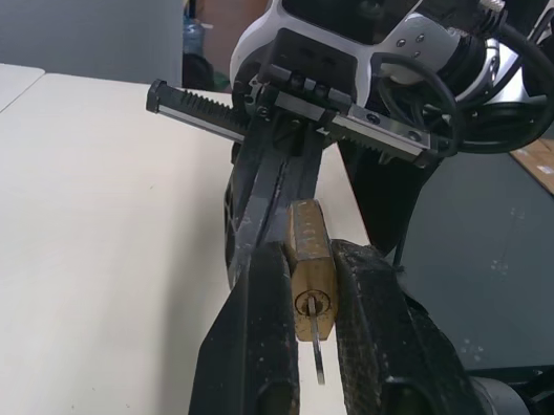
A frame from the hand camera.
How much distance separates the camera from the padlock at column 311, row 283?
0.091m
depth from camera for the spot at pixel column 54, row 241
0.309m
is the spot at pixel column 184, row 279 further away than 0.18m from cam
yes
For this photo, is the spot at pixel column 339, row 128 or the spot at pixel column 314, row 243 closer to the camera?
the spot at pixel column 314, row 243
Say the depth of the spot at pixel column 471, row 85.
0.281m
Can you tell how much farther the camera is from the spot at pixel column 498, row 78 than from the spot at pixel column 366, row 130?
0.111m
Q: distance between the padlock at column 311, row 283 and the spot at pixel column 498, row 78?
0.256m
How far is the spot at pixel column 471, row 85 from the spot at pixel column 314, row 243?
0.240m
